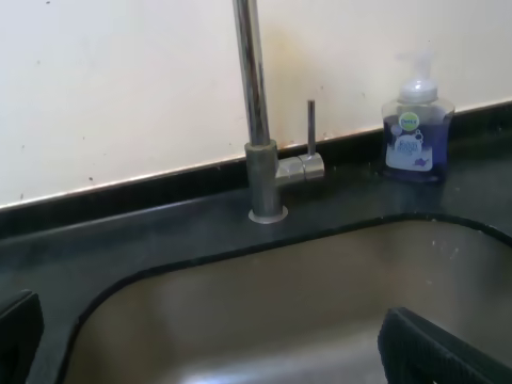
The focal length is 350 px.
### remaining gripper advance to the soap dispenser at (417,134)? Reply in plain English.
Ignoring sideways offset, the soap dispenser at (417,134) is ahead of the fingertips along the gripper's pointing direction by 35.2 cm.

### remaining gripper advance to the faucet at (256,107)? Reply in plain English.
Ignoring sideways offset, the faucet at (256,107) is ahead of the fingertips along the gripper's pointing direction by 30.4 cm.

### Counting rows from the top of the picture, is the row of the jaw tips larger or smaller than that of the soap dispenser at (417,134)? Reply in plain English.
The row number is larger for the jaw tips.

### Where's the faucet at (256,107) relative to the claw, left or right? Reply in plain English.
Measured against the claw, the faucet at (256,107) lies right.

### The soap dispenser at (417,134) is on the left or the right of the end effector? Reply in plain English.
To grasp the soap dispenser at (417,134), the jaws have to slide right.

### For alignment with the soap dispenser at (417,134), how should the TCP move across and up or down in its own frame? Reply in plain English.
To center the soap dispenser at (417,134) on the tool axis, the gripper moves 25.3 cm to the right and 6.6 cm down.

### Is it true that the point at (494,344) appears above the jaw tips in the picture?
No.

